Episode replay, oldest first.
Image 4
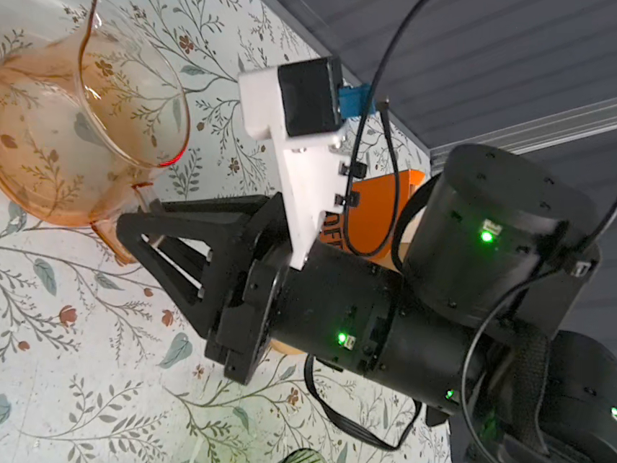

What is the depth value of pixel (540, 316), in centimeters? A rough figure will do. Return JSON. {"estimate_cm": 21}
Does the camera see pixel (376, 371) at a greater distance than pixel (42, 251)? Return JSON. {"estimate": false}
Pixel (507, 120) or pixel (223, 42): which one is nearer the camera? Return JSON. {"estimate": "pixel (223, 42)"}
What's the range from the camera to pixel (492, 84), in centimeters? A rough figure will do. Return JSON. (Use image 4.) {"estimate_cm": 76}
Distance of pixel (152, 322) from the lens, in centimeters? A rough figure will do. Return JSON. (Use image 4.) {"estimate_cm": 35}
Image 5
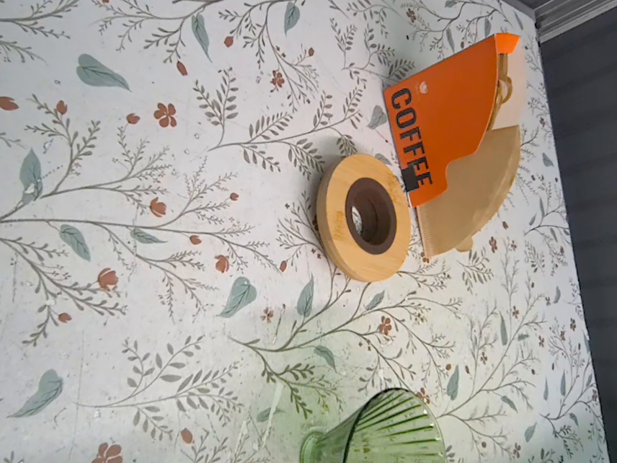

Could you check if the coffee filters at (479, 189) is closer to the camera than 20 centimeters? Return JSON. {"estimate": false}
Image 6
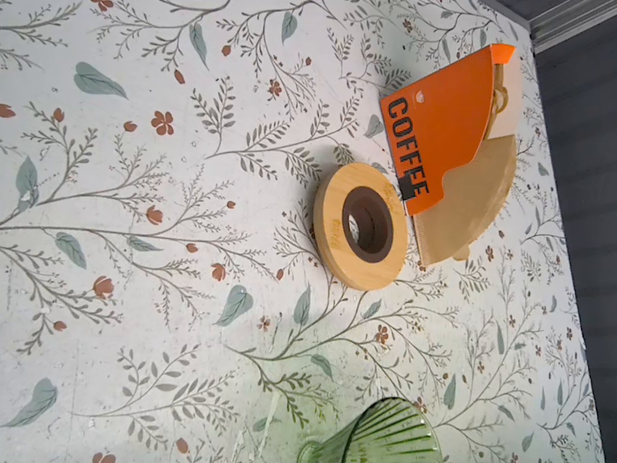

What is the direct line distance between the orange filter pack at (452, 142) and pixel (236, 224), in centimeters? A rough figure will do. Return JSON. {"estimate_cm": 21}
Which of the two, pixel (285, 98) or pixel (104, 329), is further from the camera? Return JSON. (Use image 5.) {"estimate": "pixel (285, 98)"}
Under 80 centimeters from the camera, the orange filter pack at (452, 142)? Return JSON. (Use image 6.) {"estimate": true}
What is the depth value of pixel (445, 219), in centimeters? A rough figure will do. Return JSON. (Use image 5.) {"estimate_cm": 46}
